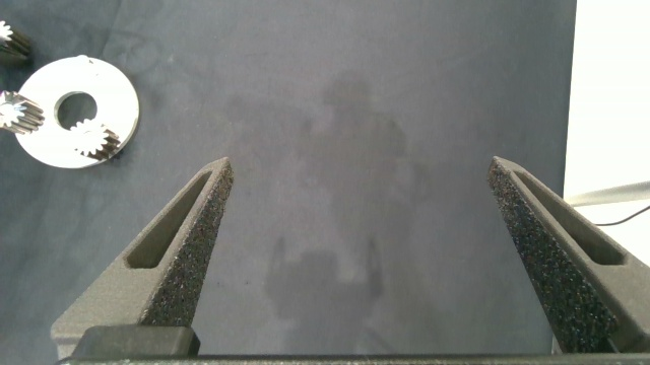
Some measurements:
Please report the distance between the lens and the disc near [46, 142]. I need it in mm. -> 380
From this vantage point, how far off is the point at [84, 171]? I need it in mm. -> 384
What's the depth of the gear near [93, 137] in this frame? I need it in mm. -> 375
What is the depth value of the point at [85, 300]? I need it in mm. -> 69
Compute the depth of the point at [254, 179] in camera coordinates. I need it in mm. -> 396
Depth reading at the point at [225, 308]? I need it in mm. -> 371
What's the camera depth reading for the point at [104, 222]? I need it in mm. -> 376
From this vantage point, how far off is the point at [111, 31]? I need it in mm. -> 413
